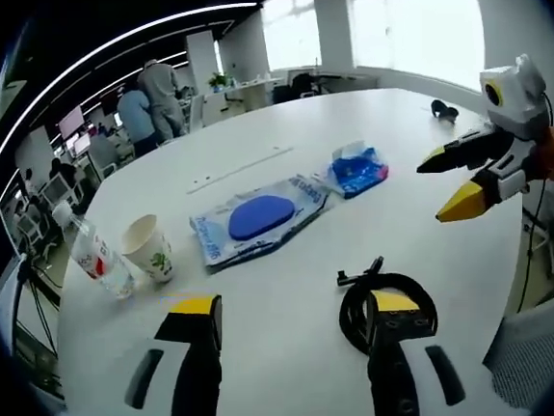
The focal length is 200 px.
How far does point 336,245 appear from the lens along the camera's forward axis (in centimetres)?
26.4

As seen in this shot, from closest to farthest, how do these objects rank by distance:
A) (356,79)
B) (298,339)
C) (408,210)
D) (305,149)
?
1. (298,339)
2. (408,210)
3. (305,149)
4. (356,79)

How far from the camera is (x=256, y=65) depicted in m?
4.01

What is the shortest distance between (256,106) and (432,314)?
3795mm

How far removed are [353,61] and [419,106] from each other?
1860 mm

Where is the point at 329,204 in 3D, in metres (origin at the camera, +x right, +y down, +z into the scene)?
(0.088, -0.006, 0.331)

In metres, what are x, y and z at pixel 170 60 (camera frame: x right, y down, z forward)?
(-3.101, -4.156, 4.057)

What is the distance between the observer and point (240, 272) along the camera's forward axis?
25.7cm

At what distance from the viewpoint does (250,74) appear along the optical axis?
4.44 meters

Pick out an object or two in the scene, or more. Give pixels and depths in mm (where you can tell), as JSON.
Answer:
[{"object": "water bottle", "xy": [92, 258]}, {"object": "blue packet", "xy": [356, 169], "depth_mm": 372}, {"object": "upright paper cup", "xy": [149, 248], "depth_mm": 219}]

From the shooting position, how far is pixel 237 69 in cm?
482.9

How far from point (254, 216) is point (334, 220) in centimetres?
12.3

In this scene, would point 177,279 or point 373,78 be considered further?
point 373,78

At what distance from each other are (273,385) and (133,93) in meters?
2.72

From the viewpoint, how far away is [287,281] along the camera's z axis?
23.7 centimetres

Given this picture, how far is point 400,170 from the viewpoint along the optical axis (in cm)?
37.6

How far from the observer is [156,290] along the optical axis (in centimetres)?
24.8

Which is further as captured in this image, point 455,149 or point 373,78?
point 373,78
